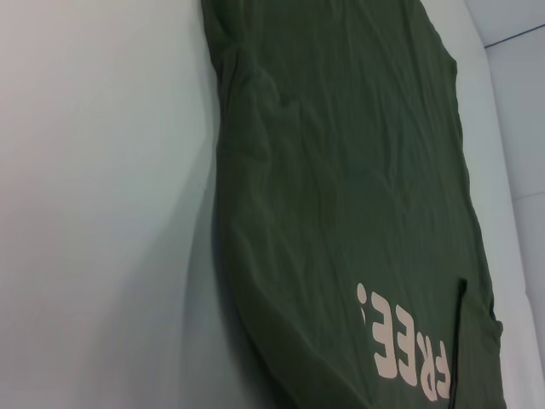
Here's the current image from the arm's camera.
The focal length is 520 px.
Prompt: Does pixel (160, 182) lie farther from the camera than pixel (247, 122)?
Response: No.

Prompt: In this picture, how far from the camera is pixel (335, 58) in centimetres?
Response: 39 cm.

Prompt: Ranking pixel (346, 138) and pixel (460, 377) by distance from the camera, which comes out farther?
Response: Pixel (460, 377).

